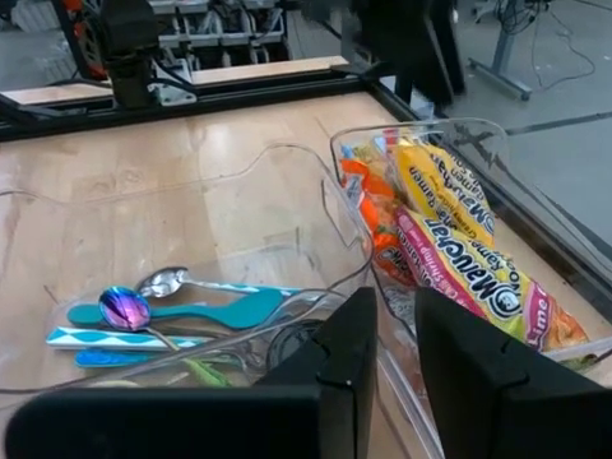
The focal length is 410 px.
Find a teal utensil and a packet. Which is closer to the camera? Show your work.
Teal utensil: pixel (247, 311), depth ≈ 33.6 cm
Packet: pixel (455, 265), depth ≈ 24.5 cm
Depths: 24.5 < 33.6
Answer: packet
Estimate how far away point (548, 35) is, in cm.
374.0
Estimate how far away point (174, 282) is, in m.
0.36
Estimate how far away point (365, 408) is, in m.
0.07
